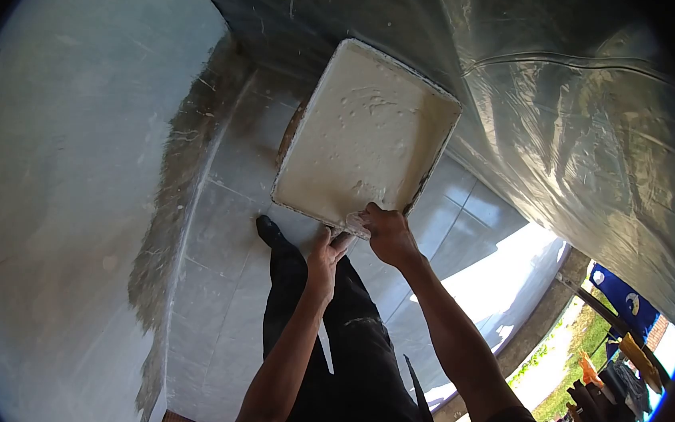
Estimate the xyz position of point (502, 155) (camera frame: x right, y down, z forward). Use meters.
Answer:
(0.450, -0.157, 0.545)

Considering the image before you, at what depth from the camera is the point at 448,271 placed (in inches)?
47.27

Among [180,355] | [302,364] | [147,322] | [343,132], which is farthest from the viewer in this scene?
[180,355]

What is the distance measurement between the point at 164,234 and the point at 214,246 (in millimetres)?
321

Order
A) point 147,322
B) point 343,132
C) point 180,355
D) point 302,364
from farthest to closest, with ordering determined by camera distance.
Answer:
1. point 180,355
2. point 147,322
3. point 343,132
4. point 302,364

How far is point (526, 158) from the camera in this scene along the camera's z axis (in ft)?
1.532

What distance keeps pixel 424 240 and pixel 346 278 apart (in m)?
0.537

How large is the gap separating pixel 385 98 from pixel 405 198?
0.215 m

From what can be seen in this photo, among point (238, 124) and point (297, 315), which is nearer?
point (297, 315)

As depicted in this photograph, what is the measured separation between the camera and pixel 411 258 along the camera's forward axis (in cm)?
38.2

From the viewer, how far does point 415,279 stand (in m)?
0.374

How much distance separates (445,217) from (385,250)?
0.856m

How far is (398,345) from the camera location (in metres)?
1.307

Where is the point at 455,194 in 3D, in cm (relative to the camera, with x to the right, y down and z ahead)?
(57.1, -8.6, 109.2)

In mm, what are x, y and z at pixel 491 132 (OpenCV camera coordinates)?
(358, -186, 469)

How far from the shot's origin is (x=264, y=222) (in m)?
0.967

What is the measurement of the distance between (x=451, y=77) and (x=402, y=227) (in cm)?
27.6

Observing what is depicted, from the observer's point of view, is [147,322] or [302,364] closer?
[302,364]

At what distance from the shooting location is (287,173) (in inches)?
18.70

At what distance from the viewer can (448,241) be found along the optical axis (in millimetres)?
1162

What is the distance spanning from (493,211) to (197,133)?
4.555ft

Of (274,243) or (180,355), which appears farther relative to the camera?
(180,355)

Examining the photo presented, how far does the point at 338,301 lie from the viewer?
0.771 m
